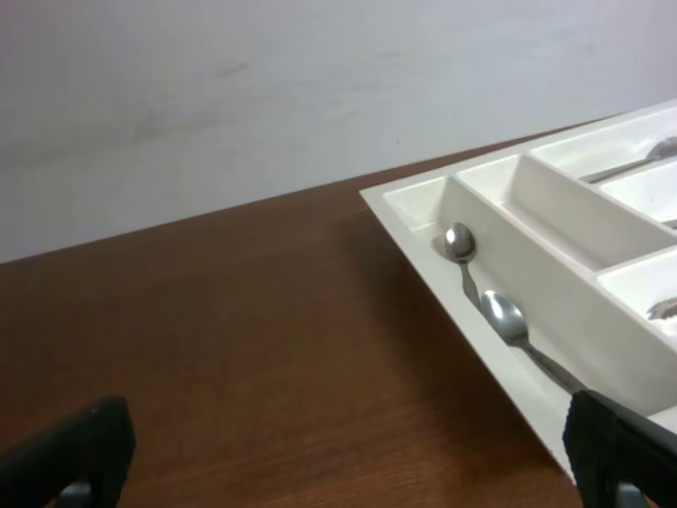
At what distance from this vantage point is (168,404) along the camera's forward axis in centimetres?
34.5

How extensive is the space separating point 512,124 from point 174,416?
54.4 cm

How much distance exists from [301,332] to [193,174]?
321 mm

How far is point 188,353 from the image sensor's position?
38.8cm

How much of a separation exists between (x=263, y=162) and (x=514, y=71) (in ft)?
1.137

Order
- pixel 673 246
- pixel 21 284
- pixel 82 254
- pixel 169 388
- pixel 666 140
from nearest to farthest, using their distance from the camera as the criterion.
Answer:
1. pixel 673 246
2. pixel 169 388
3. pixel 666 140
4. pixel 21 284
5. pixel 82 254

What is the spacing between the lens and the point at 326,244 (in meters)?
0.491

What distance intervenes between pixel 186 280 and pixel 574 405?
1.474 ft

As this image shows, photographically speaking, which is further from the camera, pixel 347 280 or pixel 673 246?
pixel 347 280

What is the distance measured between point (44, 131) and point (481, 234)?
1.712 feet

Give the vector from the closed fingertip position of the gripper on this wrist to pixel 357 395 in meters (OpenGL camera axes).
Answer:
(0.011, -0.063, -0.217)

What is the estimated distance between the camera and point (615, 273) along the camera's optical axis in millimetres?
296

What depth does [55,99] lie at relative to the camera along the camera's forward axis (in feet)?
1.779

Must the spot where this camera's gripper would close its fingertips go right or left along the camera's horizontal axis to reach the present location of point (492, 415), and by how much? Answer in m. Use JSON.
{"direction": "right", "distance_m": 0.093}

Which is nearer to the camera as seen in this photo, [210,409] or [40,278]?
[210,409]

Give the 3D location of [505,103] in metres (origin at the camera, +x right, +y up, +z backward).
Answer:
(0.223, 0.200, -0.603)

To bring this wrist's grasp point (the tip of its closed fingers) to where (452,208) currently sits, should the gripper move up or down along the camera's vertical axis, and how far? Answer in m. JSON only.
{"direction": "up", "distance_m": 0.080}

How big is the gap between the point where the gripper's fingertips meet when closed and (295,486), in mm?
202

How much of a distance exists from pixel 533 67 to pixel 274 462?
559mm

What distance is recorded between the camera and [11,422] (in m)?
0.364

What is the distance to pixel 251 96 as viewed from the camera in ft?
1.850

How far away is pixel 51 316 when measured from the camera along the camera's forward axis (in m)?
0.484

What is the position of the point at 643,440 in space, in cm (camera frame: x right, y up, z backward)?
(4.8, -2.9, -7.0)

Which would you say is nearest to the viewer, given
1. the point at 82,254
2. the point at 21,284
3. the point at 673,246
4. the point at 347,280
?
the point at 673,246

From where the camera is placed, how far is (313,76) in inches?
22.06

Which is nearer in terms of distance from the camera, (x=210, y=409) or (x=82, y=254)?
(x=210, y=409)

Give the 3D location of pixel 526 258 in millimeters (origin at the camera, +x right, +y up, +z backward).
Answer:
(145, -4, -348)
